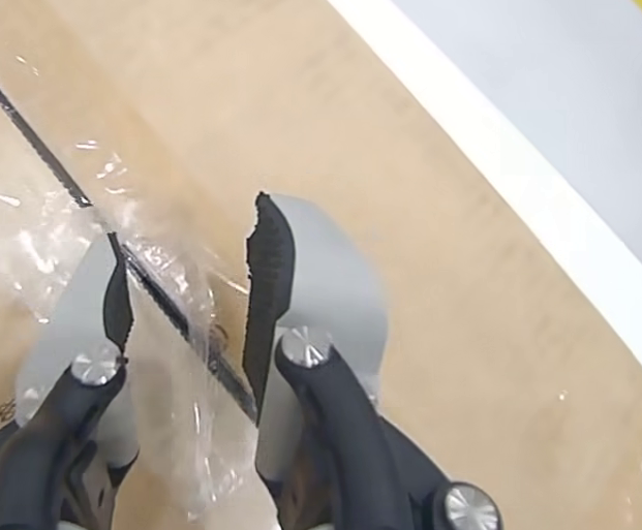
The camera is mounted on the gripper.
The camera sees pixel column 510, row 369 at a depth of 183 mm.
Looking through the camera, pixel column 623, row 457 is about 193 mm away.
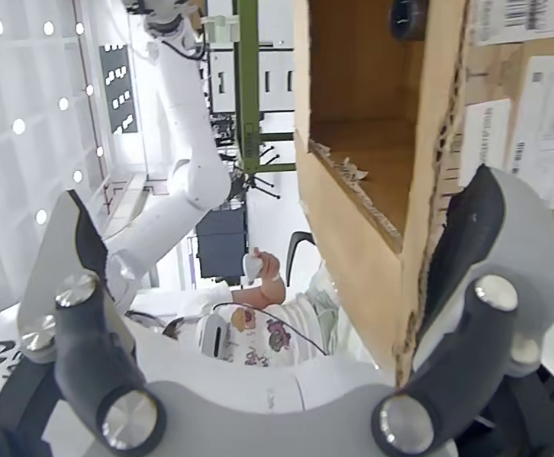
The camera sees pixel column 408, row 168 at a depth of 348 mm.
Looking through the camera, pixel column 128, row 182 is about 6856 mm away.
